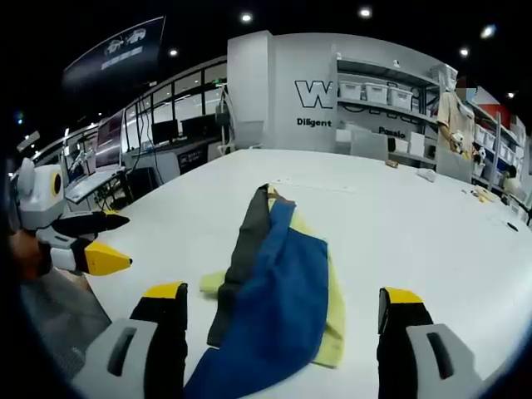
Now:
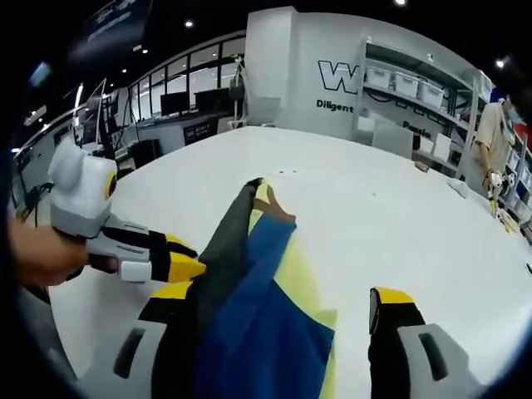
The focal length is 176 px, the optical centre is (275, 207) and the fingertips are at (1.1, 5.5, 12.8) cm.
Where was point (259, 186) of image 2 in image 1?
[268, 188]
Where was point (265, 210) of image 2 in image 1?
[276, 198]
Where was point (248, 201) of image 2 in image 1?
[263, 196]
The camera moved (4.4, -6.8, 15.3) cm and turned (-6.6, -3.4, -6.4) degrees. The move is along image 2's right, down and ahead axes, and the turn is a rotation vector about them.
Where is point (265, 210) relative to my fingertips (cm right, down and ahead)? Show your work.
Match in image 1: (276, 198)
Lens distortion: small
With the camera's turn undone = (276, 198) rotated by (6.6, 3.4, 6.4) degrees = (289, 178)
Shift in y = 178 - 210 = -32 px
Pixels from centre = 178 - 207 = -29 px
Depth = (focal length · move down - pixels from centre · move ahead) / shift = (176 · (-6.8) - (-29) · 15.3) / (-32) = (-1196.8 - (-443.7)) / (-32) = -753.1 / (-32) = 23.5 cm
Right of the camera = (x - centre x) · depth / focal length = (265 - 275) · 23.5 / 176 = -1.3 cm
Down from the camera = (y - centre y) · depth / focal length = (210 - 207) · 23.5 / 176 = 0.4 cm
Offset = (right, down, depth) - fingertips = (-1.3, 0.4, 23.5) - (1.1, 5.5, 12.8) = (-2.4, -5.1, 10.7) cm
Between the fingers? no
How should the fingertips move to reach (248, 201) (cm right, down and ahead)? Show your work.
Match in image 1: (263, 196)
Lens distortion: small
With the camera's turn undone = (263, 196) rotated by (6.6, 3.4, 6.4) degrees = (276, 175)
Shift in x = 276 - 248 = 28 px
Pixels from centre = 276 - 275 = 1 px
Depth = (focal length · move right - pixels from centre · move ahead) / shift = (176 · 4.4 - 1 · 15.3) / 28 = (774.4 - 15.3) / 28 = 759.1 / 28 = 27.1 cm
Right of the camera = (x - centre x) · depth / focal length = (248 - 275) · 27.1 / 176 = -4.2 cm
Down from the camera = (y - centre y) · depth / focal length = (201 - 207) · 27.1 / 176 = -0.9 cm
Offset = (right, down, depth) - fingertips = (-4.2, -0.9, 27.1) - (1.1, 5.5, 12.8) = (-5.3, -6.4, 14.3) cm
Between the fingers? no
